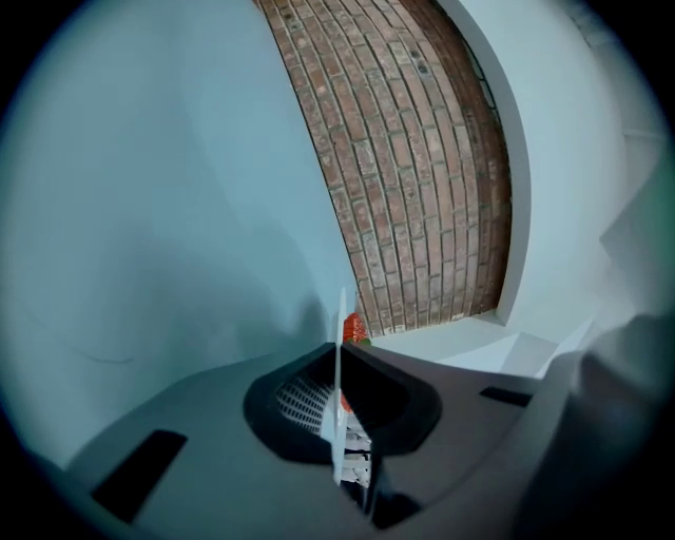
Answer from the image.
For this image, determine the depth of pixel (209, 327). Tell me briefly. -> 71 mm.
Along the viewing direction, how far away is pixel (348, 305)? Tell me briefly. -> Roughly 404 mm.
What's the depth to pixel (386, 293)? Tell me briefly. -> Close to 624 mm.
please estimate depth for pixel (416, 238)
Tell me briefly. -> The depth is 512 mm.
